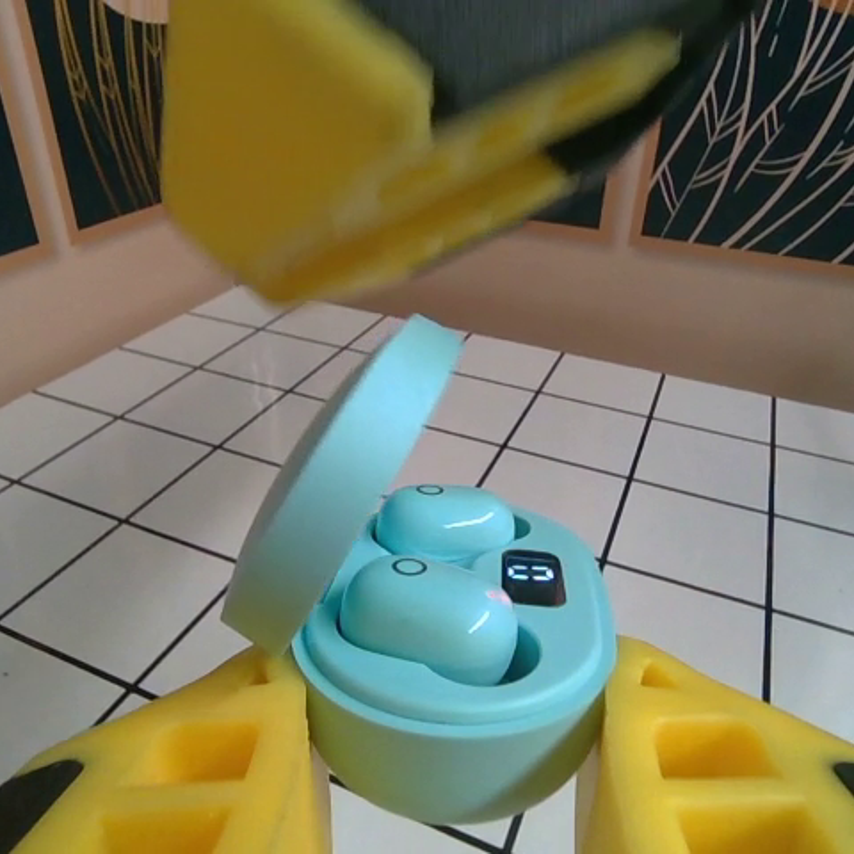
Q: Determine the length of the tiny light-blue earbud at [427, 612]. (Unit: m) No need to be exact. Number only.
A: 0.02
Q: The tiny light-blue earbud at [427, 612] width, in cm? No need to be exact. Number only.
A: 1
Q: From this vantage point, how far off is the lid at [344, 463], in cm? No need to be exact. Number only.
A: 7
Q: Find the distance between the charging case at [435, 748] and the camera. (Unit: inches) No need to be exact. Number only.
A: 3
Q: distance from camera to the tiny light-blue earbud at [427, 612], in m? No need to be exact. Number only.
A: 0.08
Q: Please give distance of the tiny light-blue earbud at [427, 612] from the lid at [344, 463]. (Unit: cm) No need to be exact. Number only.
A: 2
